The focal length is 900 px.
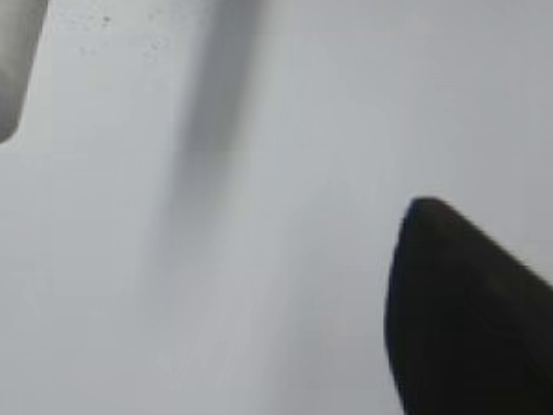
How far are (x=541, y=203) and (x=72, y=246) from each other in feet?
0.54

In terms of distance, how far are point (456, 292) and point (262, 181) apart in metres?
0.22

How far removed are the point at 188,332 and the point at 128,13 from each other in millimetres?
116

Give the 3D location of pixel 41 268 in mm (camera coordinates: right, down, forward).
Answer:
(-84, 22, 324)

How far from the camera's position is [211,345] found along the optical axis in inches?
12.91

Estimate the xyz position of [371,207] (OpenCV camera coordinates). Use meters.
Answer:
(0.033, 0.000, 0.324)

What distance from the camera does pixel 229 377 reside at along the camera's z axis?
32.9 cm

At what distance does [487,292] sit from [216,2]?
23.5 cm

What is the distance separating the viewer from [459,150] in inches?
12.69

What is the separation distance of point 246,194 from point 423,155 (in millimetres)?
63

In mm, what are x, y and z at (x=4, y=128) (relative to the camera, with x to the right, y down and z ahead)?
(-55, -16, 180)

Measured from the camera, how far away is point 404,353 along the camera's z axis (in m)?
0.12

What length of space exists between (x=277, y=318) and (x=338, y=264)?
0.093 feet

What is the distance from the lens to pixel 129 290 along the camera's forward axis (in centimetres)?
32.5

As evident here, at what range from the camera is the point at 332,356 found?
0.33 metres

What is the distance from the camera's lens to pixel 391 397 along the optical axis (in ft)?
1.08

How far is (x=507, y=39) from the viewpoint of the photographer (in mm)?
319

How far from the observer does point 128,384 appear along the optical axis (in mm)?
329
